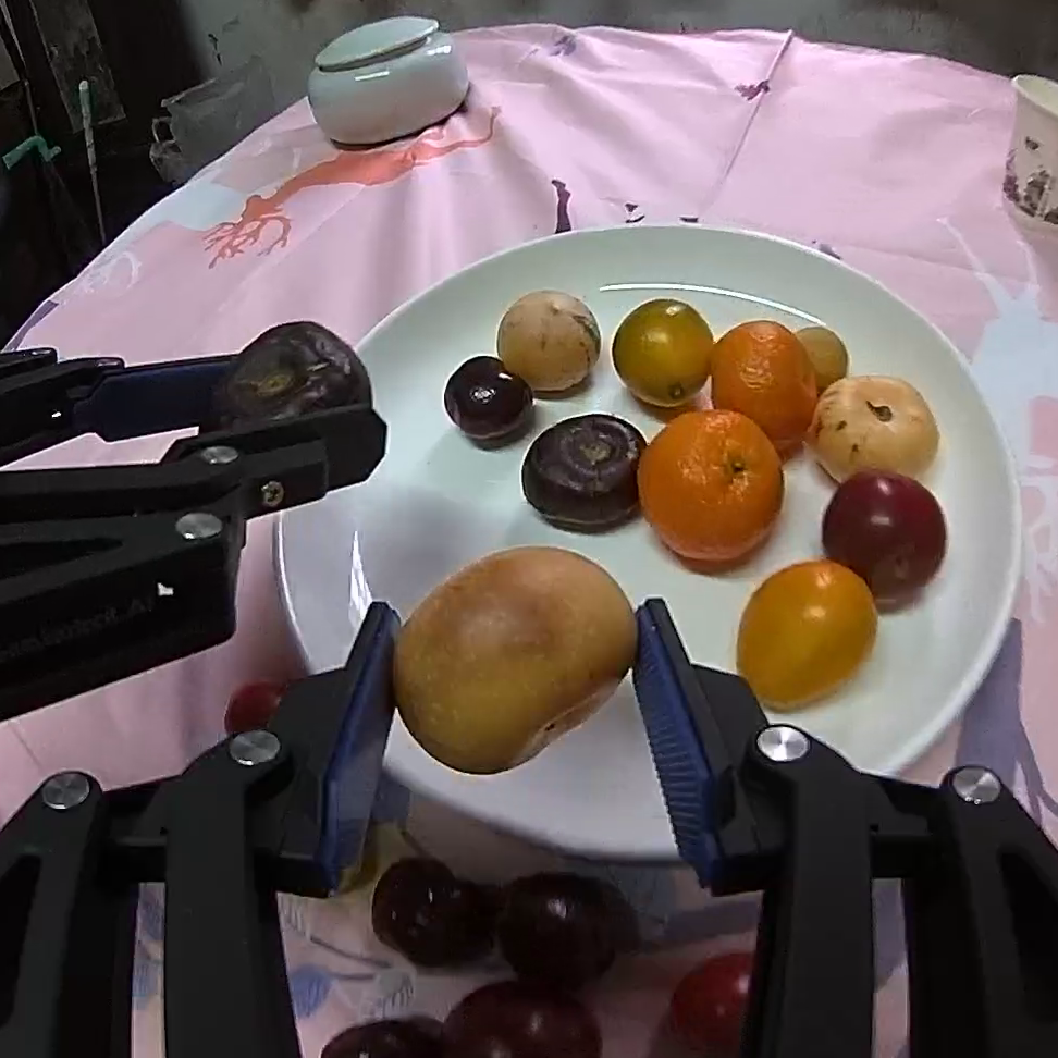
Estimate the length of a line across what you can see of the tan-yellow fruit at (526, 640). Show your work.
Physical size: about 4.3 cm
Edges: (407, 727), (612, 579)
Size in the image = sqrt((612 - 407)^2 + (727 - 579)^2) = 253 px
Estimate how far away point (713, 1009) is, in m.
0.113
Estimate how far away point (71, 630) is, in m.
0.069
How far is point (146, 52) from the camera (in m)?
1.232
